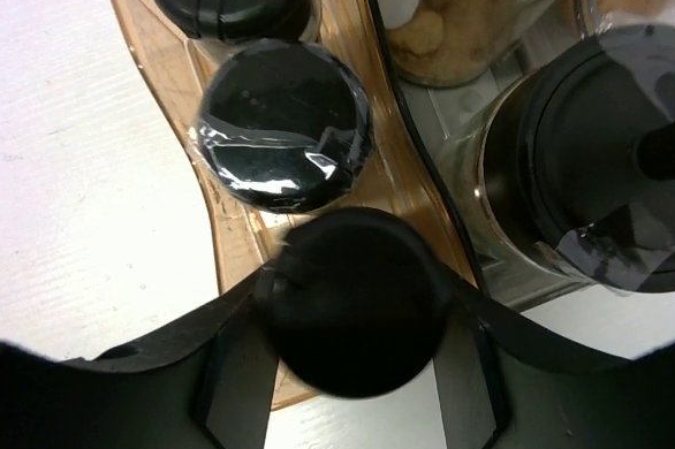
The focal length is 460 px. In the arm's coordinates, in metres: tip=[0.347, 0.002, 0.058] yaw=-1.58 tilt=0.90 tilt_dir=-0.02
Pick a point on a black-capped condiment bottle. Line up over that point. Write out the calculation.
Black-capped condiment bottle: pixel (353, 329)
Where the gripper would land: (354, 270)
Gap right in the image ≈ 0.000 m
Gap up in the image ≈ -0.012 m
Image right, in the arm's axes = (cos(yaw), sin(yaw)) = (cos(-1.58), sin(-1.58)) = (-0.009, -1.000)
Image up, in the arm's axes = (-sin(yaw), cos(yaw)) = (1.000, -0.009)
Move = gap right * image right + gap up * image up = 0.000 * (-0.009, -1.000) + (-0.012) * (1.000, -0.009) = (-0.012, 0.000) m
Target = tip + move = (0.347, 0.002) + (-0.012, 0.000) = (0.335, 0.002) m
Length of the move = sqrt((-0.012)^2 + 0.000^2) = 0.012 m
Lined up before the move (within 0.02 m)? 0.012 < 0.02, so yes
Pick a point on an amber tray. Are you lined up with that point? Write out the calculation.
Amber tray: pixel (137, 21)
Where the gripper would land: (354, 270)
Gap right in the image ≈ -0.101 m
Gap up in the image ≈ 0.110 m
Image right, in the arm's axes = (cos(yaw), sin(yaw)) = (cos(-1.58), sin(-1.58)) = (-0.009, -1.000)
Image up, in the arm's axes = (-sin(yaw), cos(yaw)) = (1.000, -0.009)
Move = gap right * image right + gap up * image up = -0.101 * (-0.009, -1.000) + 0.110 * (1.000, -0.009) = (0.111, 0.100) m
Target = tip + move = (0.347, 0.002) + (0.111, 0.100) = (0.458, 0.102) m
Length of the move = sqrt(0.111^2 + 0.100^2) = 0.149 m
Lined up (within 0.02 m)? 0.149 >= 0.02, so no
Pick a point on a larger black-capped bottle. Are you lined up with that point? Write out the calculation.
Larger black-capped bottle: pixel (612, 157)
Where the gripper would land: (354, 270)
Gap right in the image ≈ 0.057 m
Gap up in the image ≈ 0.029 m
Image right, in the arm's axes = (cos(yaw), sin(yaw)) = (cos(-1.58), sin(-1.58)) = (-0.009, -1.000)
Image up, in the arm's axes = (-sin(yaw), cos(yaw)) = (1.000, -0.009)
Move = gap right * image right + gap up * image up = 0.057 * (-0.009, -1.000) + 0.029 * (1.000, -0.009) = (0.028, -0.057) m
Target = tip + move = (0.347, 0.002) + (0.028, -0.057) = (0.375, -0.055) m
Length of the move = sqrt(0.028^2 + (-0.057)^2) = 0.064 m
Lined up (within 0.02 m)? 0.064 >= 0.02, so no
